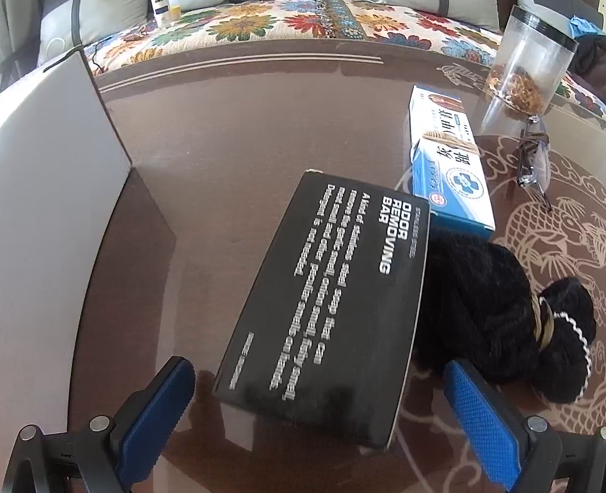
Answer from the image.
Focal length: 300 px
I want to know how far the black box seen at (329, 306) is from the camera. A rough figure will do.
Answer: Roughly 10cm.
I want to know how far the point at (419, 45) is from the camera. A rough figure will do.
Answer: Roughly 53cm.
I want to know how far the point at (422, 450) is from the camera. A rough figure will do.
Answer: Roughly 10cm.
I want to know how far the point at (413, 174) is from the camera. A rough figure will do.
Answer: Roughly 17cm.
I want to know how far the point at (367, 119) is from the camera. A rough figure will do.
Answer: Roughly 21cm.
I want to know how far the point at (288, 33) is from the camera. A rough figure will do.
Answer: Roughly 52cm.
